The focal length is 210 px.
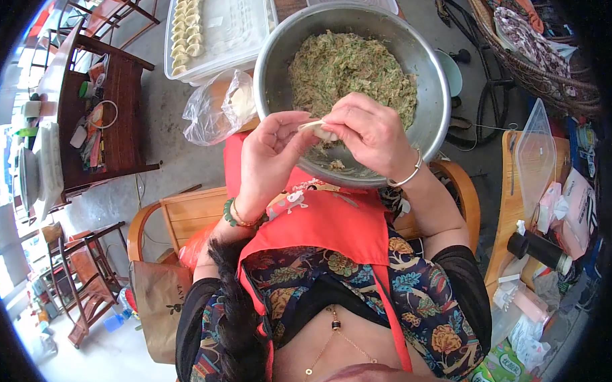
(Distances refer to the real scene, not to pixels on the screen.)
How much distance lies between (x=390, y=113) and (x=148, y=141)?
1298 millimetres

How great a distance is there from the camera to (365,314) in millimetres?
173

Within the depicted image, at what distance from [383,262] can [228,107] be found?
38.7cm

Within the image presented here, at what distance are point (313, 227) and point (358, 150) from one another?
0.337 feet

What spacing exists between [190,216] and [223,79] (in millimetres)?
631

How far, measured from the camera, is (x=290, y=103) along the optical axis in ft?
1.442

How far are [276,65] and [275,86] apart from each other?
0.046 m

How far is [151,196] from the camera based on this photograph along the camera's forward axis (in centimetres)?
104.9

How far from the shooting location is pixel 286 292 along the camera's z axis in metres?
0.196

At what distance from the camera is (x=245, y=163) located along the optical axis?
23.1 centimetres

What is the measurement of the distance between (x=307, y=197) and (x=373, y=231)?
10.8 centimetres

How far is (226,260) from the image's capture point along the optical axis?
0.232 meters

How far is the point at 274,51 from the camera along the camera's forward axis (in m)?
0.323

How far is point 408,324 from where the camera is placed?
15.2 centimetres

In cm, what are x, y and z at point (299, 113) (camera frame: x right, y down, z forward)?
(-0.7, -9.4, 23.9)

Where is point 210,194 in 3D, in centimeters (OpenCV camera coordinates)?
(-31.2, 1.2, 62.7)

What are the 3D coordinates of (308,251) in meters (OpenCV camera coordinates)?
(0.003, 0.075, 0.249)

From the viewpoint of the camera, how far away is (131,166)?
2.715ft
